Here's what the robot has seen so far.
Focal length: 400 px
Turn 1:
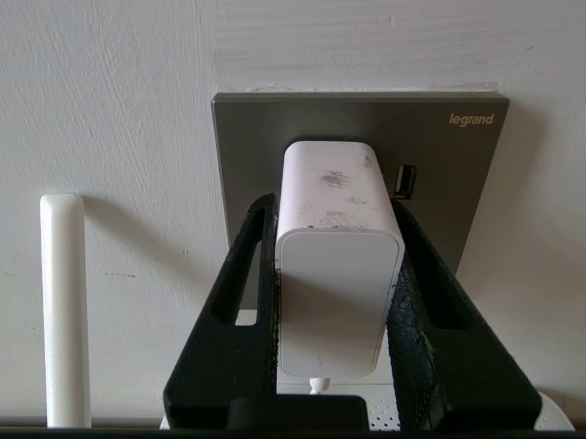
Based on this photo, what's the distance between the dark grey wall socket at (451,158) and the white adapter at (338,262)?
0.058 meters
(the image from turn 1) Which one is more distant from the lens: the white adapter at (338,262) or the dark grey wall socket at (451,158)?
The dark grey wall socket
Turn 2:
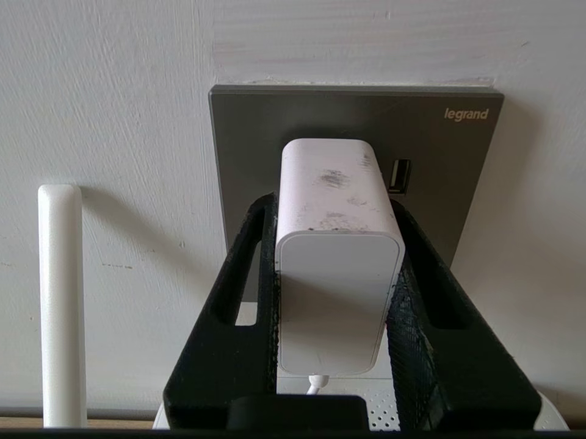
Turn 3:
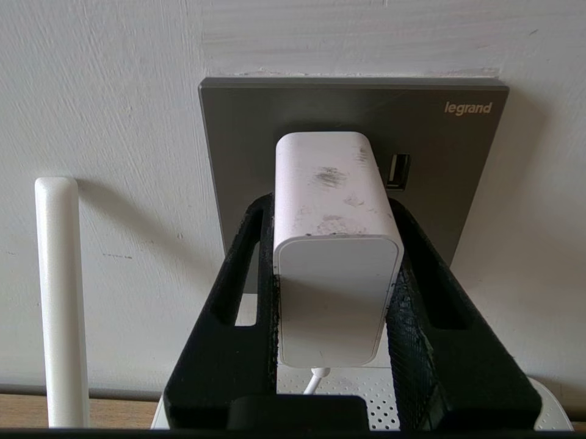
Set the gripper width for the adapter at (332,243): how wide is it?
0.030 meters
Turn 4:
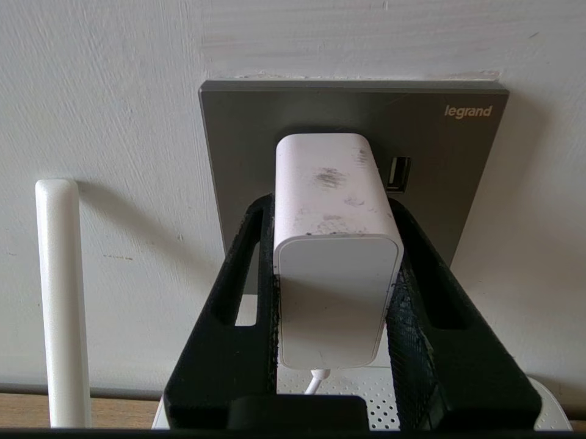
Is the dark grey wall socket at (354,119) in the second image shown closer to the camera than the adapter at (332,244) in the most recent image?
No
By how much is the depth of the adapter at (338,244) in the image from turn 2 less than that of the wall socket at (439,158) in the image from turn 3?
0.031 meters
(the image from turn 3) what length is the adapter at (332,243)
0.070 meters
